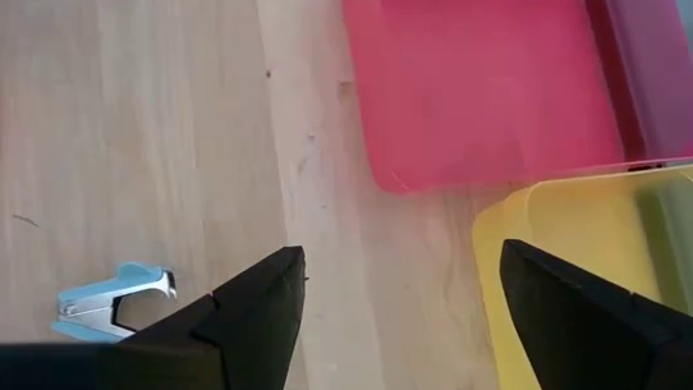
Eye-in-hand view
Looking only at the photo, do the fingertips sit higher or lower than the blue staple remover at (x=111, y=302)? higher
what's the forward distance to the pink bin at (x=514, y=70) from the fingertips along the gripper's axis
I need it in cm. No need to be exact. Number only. 25
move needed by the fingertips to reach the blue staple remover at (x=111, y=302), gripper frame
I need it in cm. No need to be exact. left: 13; down: 7; forward: 7
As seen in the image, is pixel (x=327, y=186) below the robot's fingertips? no
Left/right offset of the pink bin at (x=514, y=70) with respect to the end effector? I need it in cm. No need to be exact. right: 11
